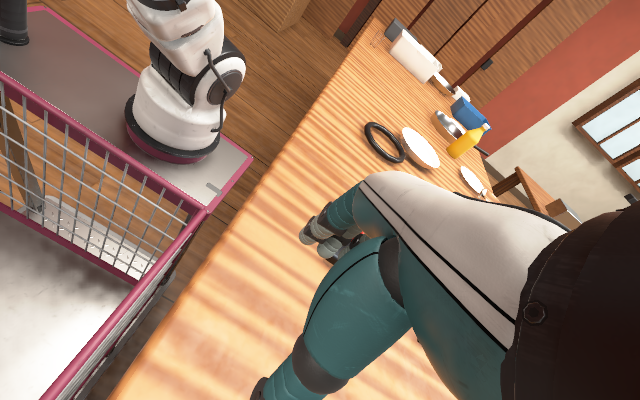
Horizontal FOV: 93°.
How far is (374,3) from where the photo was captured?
168.95 inches

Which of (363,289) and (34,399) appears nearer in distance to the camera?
(363,289)

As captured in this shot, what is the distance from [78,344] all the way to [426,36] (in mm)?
4953

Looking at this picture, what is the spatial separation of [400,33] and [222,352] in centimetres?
243.2

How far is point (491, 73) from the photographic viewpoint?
14.451ft

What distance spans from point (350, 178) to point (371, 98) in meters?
0.67

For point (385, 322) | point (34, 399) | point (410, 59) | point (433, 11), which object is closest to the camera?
point (385, 322)

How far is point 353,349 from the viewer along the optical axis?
91 millimetres

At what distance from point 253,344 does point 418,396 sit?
357 mm

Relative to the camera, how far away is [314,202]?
2.420 ft

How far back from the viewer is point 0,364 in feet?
1.79

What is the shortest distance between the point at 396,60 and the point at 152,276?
2214mm

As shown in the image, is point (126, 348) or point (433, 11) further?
point (433, 11)

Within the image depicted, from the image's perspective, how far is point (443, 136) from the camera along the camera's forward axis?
1725 mm

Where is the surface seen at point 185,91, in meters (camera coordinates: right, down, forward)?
(-0.213, -0.172, 0.482)

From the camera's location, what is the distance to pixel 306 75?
3.29 m

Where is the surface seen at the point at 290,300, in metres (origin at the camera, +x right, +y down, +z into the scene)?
(-0.053, 0.180, 0.543)

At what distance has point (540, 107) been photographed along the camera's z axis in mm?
4719

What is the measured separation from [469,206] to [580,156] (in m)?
6.57

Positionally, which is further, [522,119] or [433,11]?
[522,119]

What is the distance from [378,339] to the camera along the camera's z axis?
0.09 m

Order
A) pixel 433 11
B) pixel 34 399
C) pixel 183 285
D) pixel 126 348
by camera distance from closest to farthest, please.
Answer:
pixel 34 399, pixel 126 348, pixel 183 285, pixel 433 11

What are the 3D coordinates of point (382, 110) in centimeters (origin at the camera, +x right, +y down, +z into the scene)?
(28.8, -41.2, 139.9)
